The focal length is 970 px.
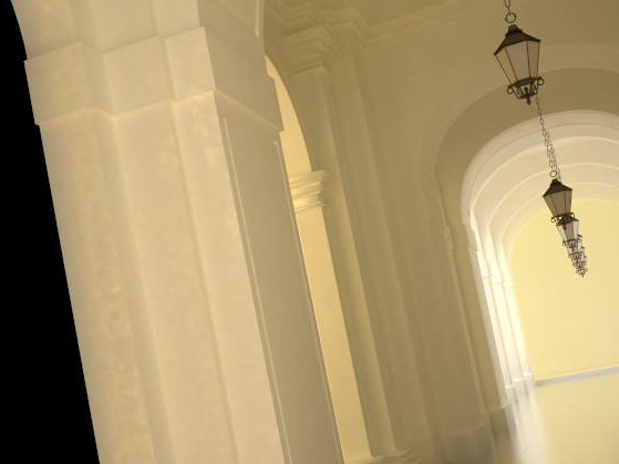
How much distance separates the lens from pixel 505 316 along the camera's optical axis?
1228 inches

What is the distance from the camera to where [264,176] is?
7.14 m

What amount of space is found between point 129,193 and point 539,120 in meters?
13.9

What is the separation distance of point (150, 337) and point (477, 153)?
1364 centimetres

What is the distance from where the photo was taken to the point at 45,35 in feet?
21.0

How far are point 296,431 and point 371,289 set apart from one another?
23.1 ft

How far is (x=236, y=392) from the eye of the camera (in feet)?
20.5

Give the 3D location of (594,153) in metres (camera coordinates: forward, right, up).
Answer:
(27.27, 7.63, 2.06)

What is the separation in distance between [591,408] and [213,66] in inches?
617

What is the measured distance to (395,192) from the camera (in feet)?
48.5

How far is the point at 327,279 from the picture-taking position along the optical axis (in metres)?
12.7

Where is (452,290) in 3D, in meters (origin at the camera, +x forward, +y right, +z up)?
(15.45, 2.23, -0.94)

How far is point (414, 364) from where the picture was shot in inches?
529

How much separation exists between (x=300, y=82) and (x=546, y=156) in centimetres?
1559

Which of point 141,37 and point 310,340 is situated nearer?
point 141,37

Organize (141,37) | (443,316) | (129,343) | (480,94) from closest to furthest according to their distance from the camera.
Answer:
(129,343), (141,37), (443,316), (480,94)

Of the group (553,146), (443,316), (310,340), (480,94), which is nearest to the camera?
(310,340)

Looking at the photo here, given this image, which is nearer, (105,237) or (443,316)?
(105,237)

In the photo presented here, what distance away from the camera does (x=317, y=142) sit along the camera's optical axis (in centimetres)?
1333

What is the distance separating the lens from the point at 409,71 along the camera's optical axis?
1490cm

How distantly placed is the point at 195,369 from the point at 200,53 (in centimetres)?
207

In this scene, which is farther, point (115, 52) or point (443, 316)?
point (443, 316)

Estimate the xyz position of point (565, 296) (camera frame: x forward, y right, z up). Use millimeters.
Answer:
(39756, 10190, -2629)
